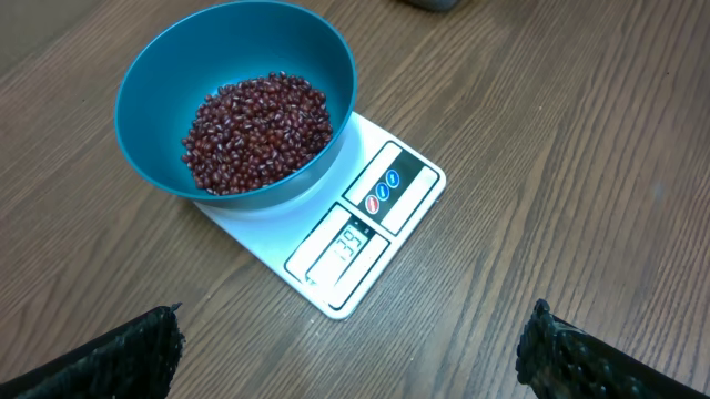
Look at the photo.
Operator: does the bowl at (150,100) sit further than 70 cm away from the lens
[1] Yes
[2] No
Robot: 2
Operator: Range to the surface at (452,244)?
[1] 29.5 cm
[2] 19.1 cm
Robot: 1
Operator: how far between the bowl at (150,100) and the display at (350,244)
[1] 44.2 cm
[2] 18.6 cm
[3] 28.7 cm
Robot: 2
